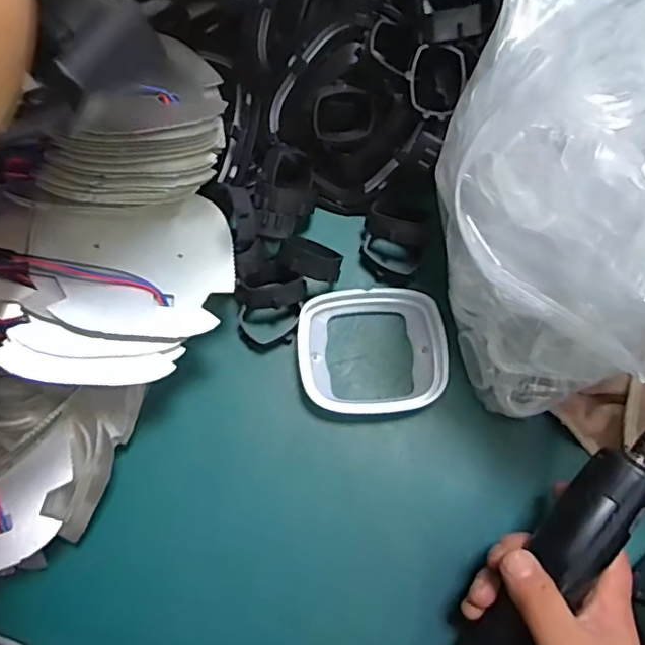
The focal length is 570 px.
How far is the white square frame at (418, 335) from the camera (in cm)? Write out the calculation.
Opposite edges: (296, 353), (449, 353)
Actual size ≈ 11.1 cm
Apparent size = 449 − 296 = 153 px
Depth = focal length × actual size / apparent size = 570 × 11.1 / 153 = 41.4 cm
